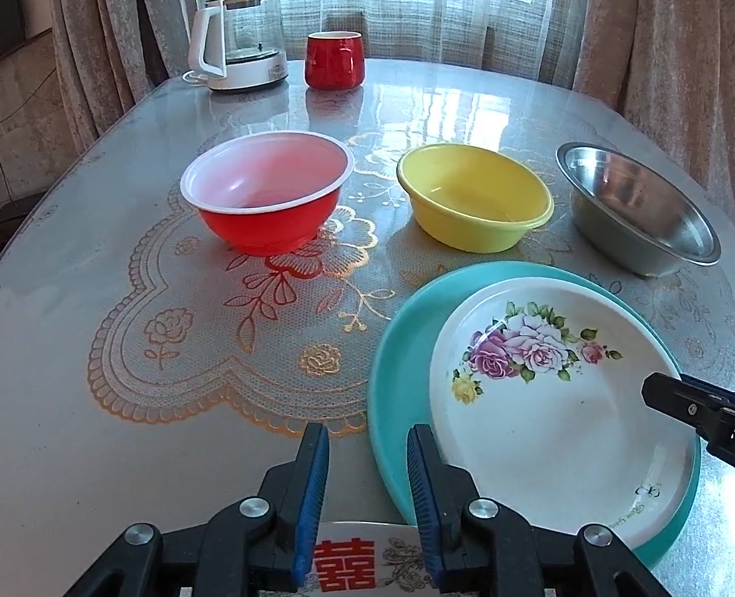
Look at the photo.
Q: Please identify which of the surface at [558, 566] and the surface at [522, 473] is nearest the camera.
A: surface at [558, 566]
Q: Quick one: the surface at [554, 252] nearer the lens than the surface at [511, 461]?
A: No
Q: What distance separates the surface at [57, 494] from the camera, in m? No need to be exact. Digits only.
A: 0.13
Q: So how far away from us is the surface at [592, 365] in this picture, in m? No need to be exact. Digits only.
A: 0.19
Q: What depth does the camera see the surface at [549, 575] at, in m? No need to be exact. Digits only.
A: 0.06
